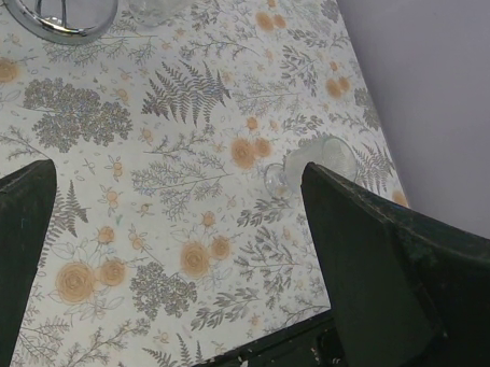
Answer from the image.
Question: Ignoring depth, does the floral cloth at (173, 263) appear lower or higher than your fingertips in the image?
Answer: lower

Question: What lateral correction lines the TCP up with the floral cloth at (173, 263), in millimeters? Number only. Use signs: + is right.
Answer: -10

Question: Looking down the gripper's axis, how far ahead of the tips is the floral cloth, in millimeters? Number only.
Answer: 106

